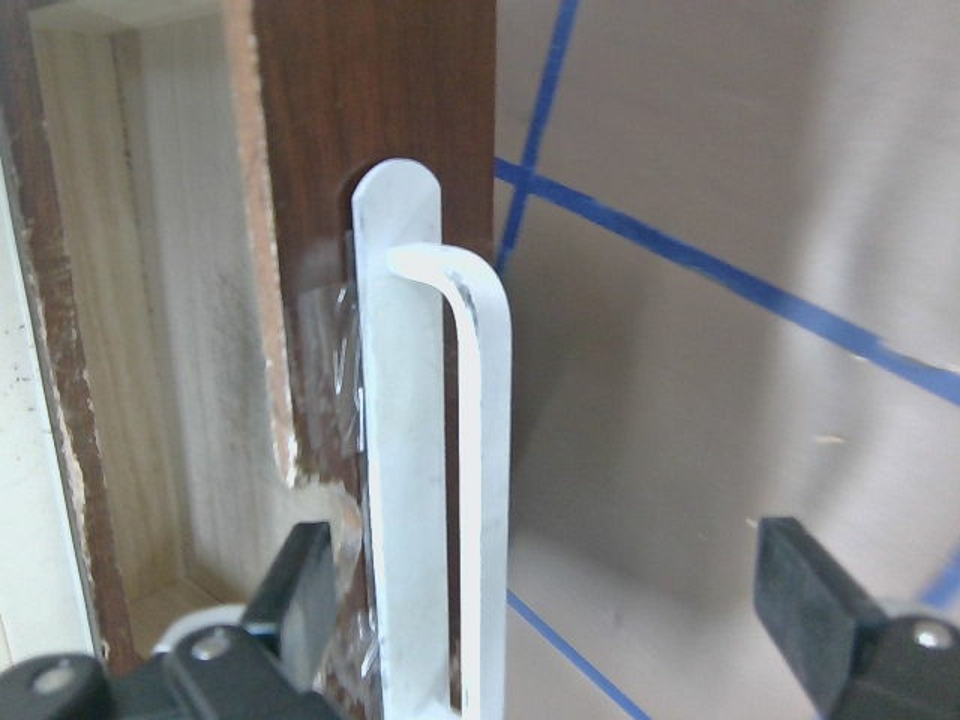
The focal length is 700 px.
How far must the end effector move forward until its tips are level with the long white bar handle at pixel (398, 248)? 26 mm
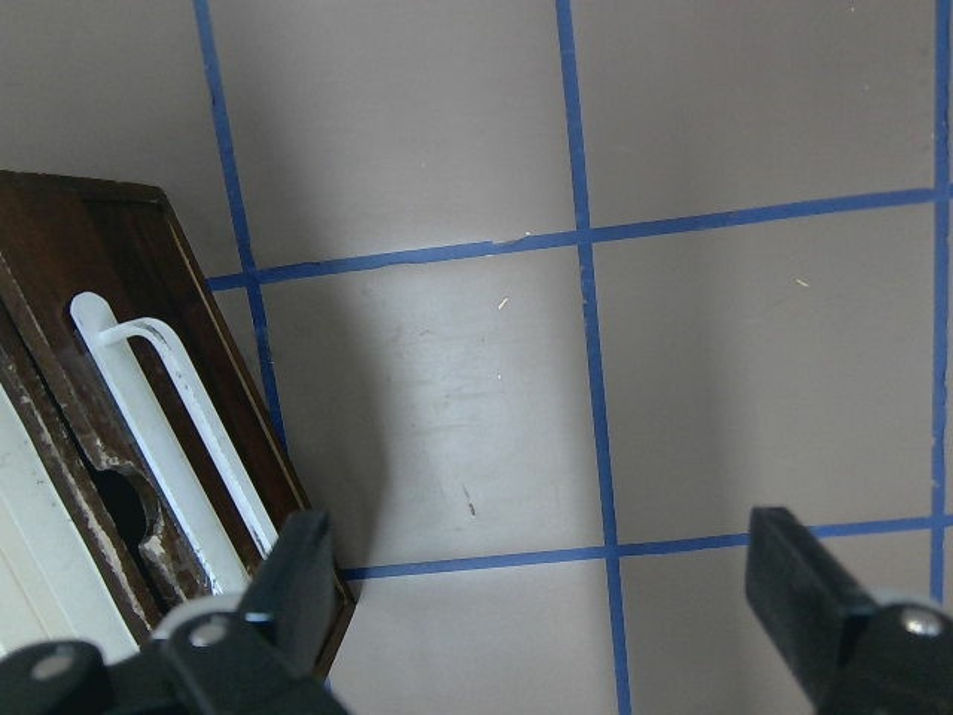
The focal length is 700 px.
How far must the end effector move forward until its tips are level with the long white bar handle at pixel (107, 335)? 183 mm
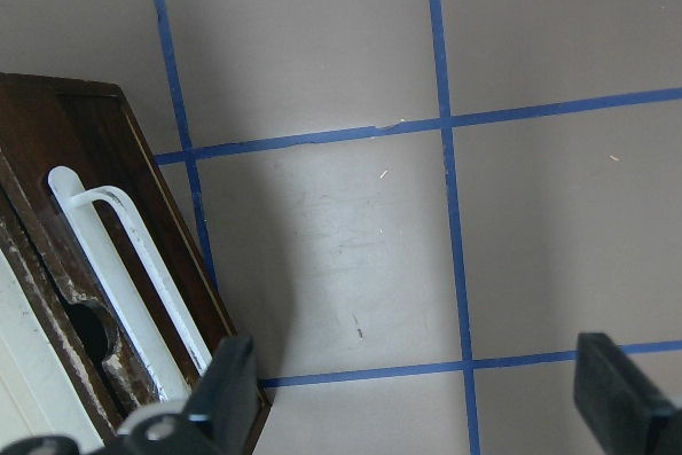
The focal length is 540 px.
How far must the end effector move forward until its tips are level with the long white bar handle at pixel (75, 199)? 180 mm
